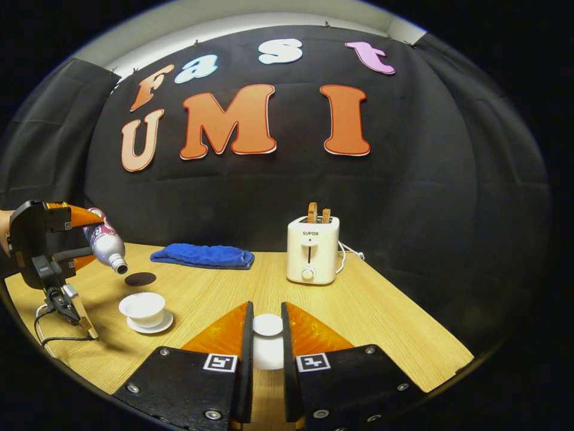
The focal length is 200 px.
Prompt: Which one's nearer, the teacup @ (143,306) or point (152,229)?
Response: Should be the teacup @ (143,306).

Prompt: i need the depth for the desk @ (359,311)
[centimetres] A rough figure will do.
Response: 30 centimeters or so.

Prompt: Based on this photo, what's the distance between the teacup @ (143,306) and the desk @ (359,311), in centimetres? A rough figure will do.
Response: Roughly 38 centimeters.

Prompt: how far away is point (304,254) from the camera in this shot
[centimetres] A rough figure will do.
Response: About 42 centimeters.

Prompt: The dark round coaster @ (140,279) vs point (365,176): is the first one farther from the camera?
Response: nope

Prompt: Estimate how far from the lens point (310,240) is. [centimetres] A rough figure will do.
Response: Somewhere near 41 centimeters.

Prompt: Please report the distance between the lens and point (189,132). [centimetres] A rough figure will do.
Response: Roughly 59 centimeters from the viewpoint.

